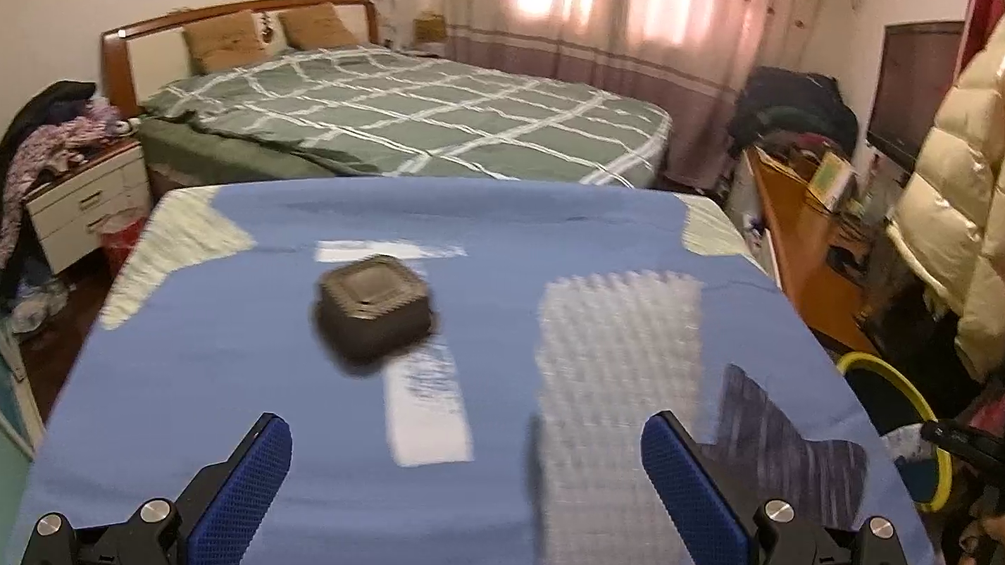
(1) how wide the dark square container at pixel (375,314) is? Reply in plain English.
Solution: The dark square container at pixel (375,314) has a width of 3.1 in.
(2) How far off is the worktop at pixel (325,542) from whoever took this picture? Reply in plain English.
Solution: Measured from the camera, the worktop at pixel (325,542) is 6.5 in away.
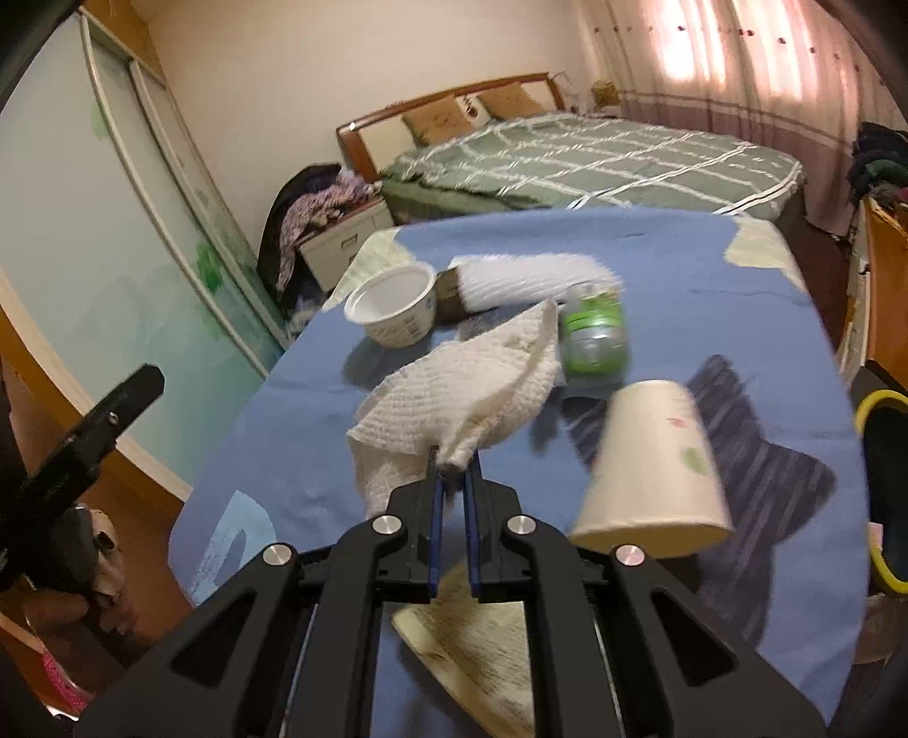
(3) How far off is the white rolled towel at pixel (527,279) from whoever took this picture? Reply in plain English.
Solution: Measured from the camera, the white rolled towel at pixel (527,279) is 11.6 in away.
